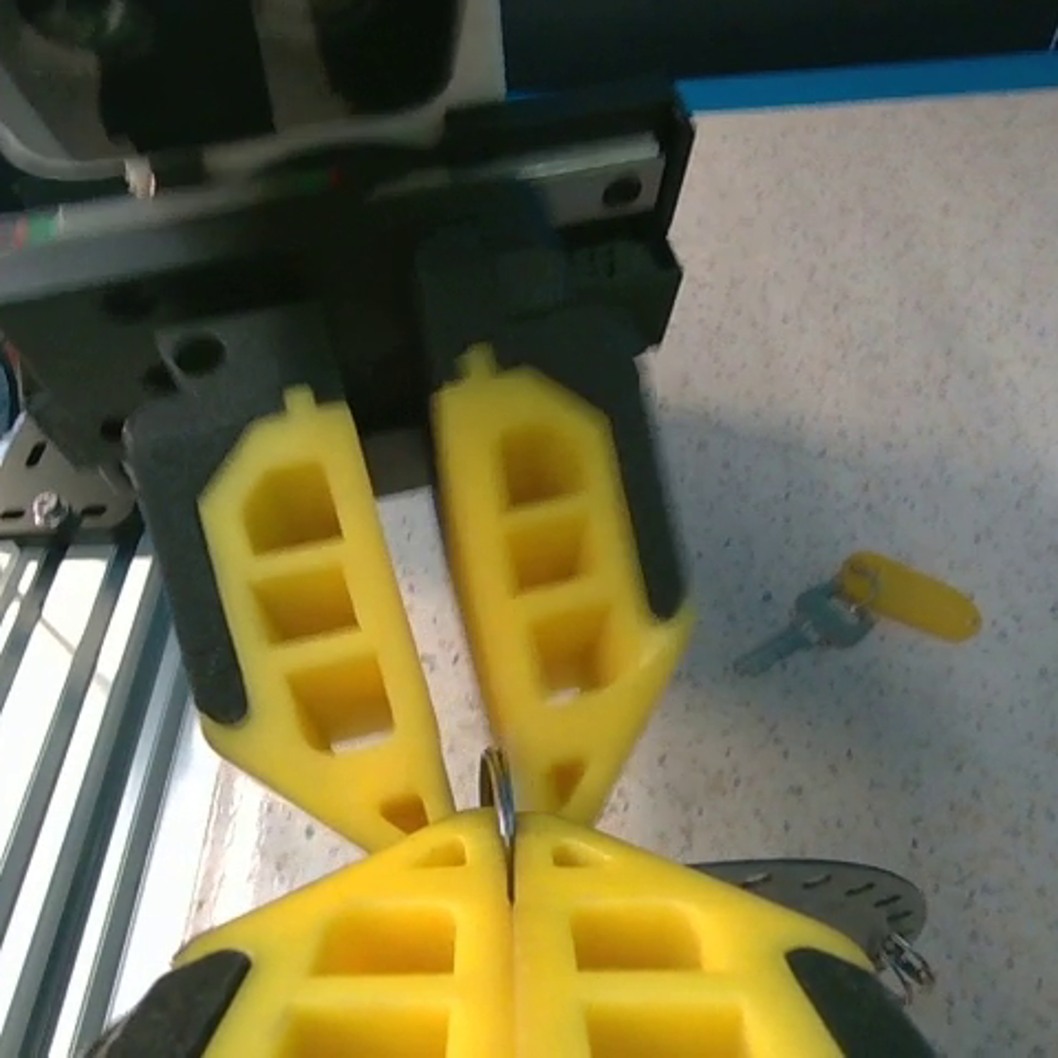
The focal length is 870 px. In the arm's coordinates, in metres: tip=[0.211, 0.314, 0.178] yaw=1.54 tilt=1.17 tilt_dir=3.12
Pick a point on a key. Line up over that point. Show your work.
Key: at (873, 598)
Where the gripper would land: below the image
Error right in the image ≈ 0.123 m
Error up in the image ≈ 0.149 m
Image right, in the arm's axes = (cos(yaw), sin(yaw)) = (cos(1.54), sin(1.54)) = (0.031, 1.000)
Image up, in the arm's axes = (-sin(yaw), cos(yaw)) = (-1.000, 0.031)
Move = error right * image right + error up * image up = 0.123 * (0.031, 1.000) + 0.149 * (-1.000, 0.031) = (-0.145, 0.128) m
Target = tip + move = (0.211, 0.314) + (-0.145, 0.128) = (0.066, 0.442) m
Distance to move = sqrt((-0.145)^2 + 0.128^2) = 0.193 m
Already lined up (within 0.02 m)? 0.193 >= 0.02, so no
